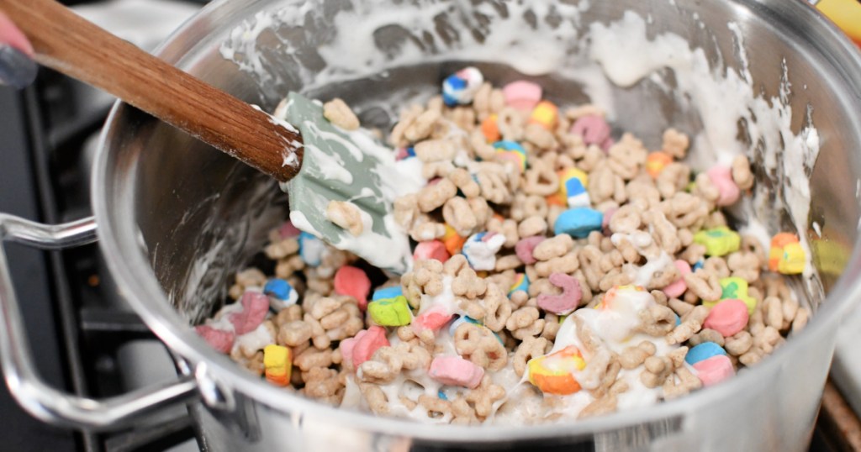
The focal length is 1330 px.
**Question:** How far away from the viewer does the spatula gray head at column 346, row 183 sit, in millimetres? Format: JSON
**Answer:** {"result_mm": 443}

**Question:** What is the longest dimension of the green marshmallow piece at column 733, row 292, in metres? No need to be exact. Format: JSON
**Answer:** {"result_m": 0.02}

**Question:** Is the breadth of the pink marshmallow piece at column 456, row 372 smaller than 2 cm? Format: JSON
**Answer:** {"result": true}

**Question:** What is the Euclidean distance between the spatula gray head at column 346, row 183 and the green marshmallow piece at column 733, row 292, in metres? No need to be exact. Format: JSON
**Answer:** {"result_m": 0.14}

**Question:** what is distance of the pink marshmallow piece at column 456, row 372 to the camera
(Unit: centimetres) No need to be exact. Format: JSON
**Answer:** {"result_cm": 41}

